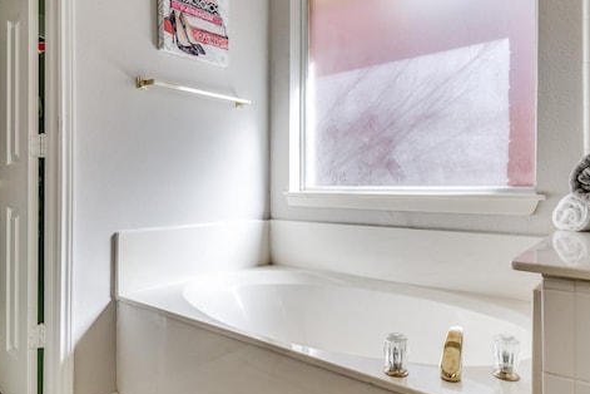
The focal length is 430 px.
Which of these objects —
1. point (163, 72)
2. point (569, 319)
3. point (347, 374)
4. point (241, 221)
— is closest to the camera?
point (569, 319)

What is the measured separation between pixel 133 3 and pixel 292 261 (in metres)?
1.38

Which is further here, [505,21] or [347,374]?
[505,21]

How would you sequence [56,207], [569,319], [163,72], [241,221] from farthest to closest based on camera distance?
1. [241,221]
2. [163,72]
3. [56,207]
4. [569,319]

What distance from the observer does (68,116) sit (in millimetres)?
1449

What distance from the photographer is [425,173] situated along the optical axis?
1.91m

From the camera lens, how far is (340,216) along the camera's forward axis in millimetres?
2065

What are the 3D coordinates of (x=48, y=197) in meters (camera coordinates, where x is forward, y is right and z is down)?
(1.47, -0.88, 0.00)

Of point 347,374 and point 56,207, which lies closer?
point 347,374

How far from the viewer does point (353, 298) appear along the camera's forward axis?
181cm

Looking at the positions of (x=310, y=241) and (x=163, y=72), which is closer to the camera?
(x=163, y=72)

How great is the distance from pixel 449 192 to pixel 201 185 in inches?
42.0

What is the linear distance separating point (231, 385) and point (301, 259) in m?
0.99

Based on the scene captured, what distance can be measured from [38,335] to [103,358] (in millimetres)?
247

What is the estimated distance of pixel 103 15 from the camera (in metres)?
1.55

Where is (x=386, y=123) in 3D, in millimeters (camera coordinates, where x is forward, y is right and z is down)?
(2032, 424, -344)

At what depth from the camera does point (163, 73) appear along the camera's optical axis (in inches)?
69.5

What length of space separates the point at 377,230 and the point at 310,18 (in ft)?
3.95

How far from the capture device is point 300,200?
218 cm

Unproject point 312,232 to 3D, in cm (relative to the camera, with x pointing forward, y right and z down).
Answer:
(213, 8, 18)

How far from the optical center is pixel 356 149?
2126 millimetres

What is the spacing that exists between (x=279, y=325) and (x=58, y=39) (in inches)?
55.8

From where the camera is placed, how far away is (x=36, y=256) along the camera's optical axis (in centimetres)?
151
